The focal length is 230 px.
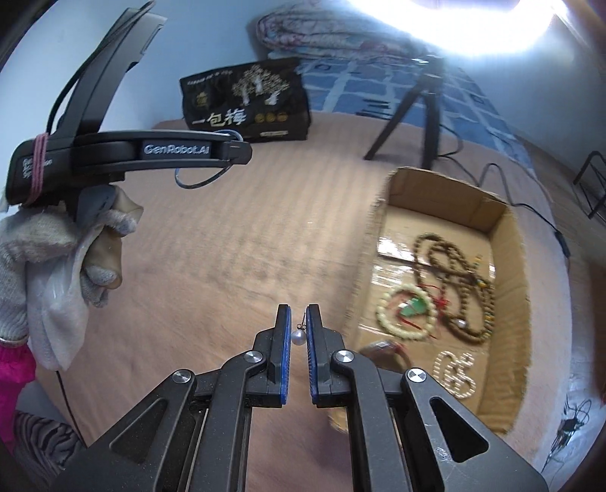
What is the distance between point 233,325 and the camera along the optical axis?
231mm

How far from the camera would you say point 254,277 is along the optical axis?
258mm

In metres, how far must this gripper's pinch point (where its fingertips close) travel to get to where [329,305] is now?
0.107

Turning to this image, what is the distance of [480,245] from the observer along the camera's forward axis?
23.1 cm

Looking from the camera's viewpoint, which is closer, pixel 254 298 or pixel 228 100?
pixel 254 298

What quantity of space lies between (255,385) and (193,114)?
45.9 cm

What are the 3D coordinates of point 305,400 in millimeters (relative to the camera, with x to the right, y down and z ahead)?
(7, 138, 185)

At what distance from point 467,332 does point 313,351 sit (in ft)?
0.663

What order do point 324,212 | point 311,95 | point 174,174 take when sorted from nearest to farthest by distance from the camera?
point 324,212 < point 174,174 < point 311,95

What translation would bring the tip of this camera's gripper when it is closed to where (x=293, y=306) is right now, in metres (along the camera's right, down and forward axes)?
(-0.006, 0.020, 0.106)

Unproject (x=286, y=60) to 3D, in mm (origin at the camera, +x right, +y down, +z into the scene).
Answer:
(-18, -292, 269)

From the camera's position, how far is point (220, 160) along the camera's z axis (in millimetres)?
112

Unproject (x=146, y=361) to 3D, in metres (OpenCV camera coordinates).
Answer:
(-0.184, 0.135, 0.216)

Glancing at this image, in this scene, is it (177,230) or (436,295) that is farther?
(177,230)

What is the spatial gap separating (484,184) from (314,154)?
298 mm

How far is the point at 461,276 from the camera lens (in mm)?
209

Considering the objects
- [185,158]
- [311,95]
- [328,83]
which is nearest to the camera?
[185,158]

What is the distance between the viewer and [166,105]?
0.515 metres

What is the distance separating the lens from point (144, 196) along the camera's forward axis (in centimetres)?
36.7

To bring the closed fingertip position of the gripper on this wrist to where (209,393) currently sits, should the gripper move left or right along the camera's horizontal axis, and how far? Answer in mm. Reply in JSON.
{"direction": "left", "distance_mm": 29}

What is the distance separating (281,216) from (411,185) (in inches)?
6.58

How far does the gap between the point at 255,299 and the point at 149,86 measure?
657 mm

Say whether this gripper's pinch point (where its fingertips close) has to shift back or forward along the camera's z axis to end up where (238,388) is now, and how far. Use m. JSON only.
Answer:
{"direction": "back", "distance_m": 0.070}

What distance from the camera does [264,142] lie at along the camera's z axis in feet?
1.289

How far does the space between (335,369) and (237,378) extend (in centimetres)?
3.3

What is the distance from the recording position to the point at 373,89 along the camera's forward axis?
522 mm

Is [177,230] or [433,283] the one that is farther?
[177,230]
